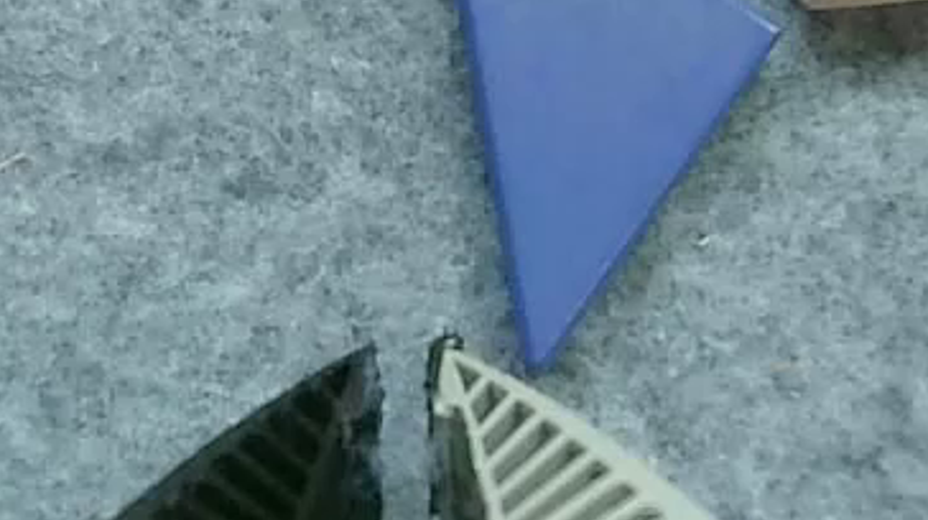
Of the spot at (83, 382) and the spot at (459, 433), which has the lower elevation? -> The spot at (83, 382).
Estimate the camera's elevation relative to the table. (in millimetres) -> 134 mm.
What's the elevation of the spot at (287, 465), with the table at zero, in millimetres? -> 24 mm.
